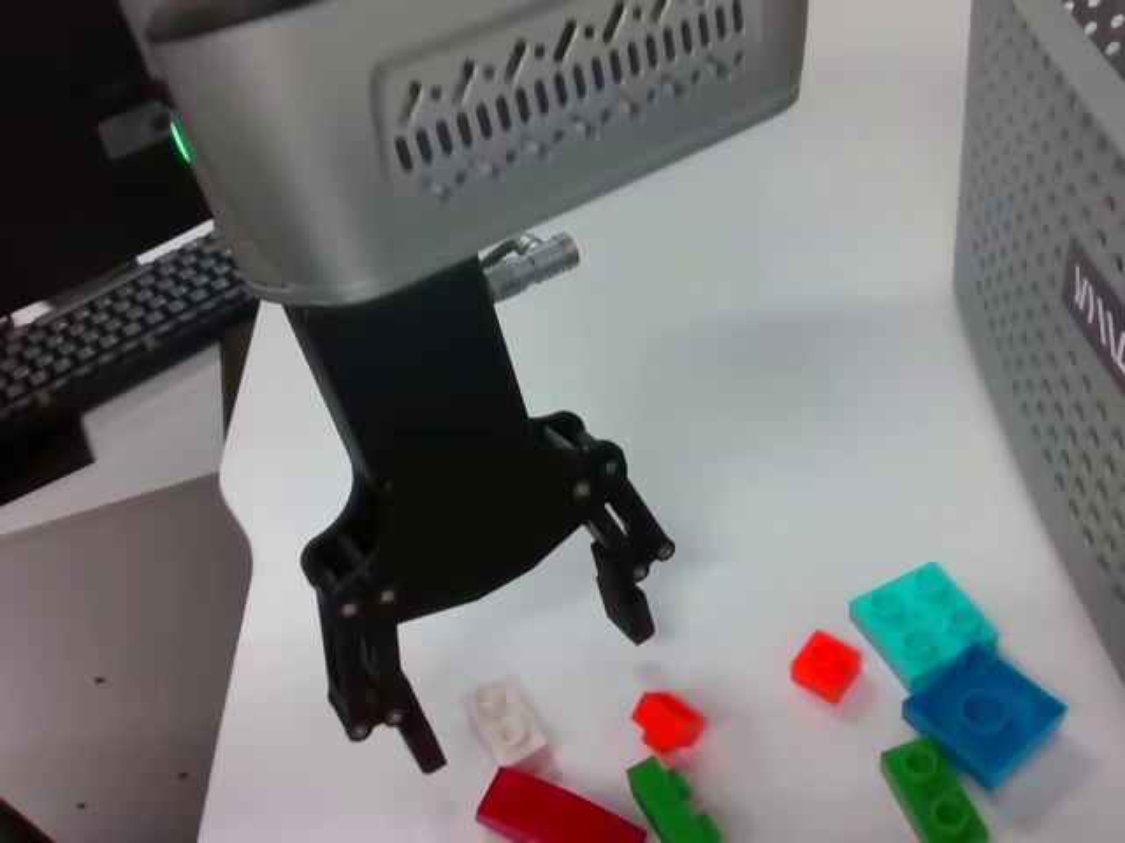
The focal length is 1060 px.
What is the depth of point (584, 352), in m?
0.453
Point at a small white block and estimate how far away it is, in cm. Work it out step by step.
Position in the image: (501, 720)
Edge pixels: (484, 742), (527, 715)
Apparent size = √((527 - 484)² + (742 - 715)²) = 51 px
Real size ≈ 1.6 cm
Depth = focal length × real size / apparent size = 1060 × 1.6 / 51 = 33.3 cm
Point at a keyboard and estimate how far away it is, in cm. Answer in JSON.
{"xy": [159, 315], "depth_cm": 85.8}
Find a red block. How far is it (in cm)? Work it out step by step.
Position in the image: (827, 666)
Edge pixels: (812, 690), (839, 643)
Apparent size = √((839 - 812)² + (690 - 643)²) = 54 px
Real size ≈ 1.7 cm
Depth = focal length × real size / apparent size = 1060 × 1.7 / 54 = 33.4 cm
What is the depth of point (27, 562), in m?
0.748
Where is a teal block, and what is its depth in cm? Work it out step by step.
Position in the image: (920, 622)
Edge pixels: (876, 650), (967, 601)
Apparent size = √((967 - 876)² + (650 - 601)²) = 103 px
Real size ≈ 3.1 cm
Depth = focal length × real size / apparent size = 1060 × 3.1 / 103 = 31.9 cm
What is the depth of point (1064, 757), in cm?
29.7
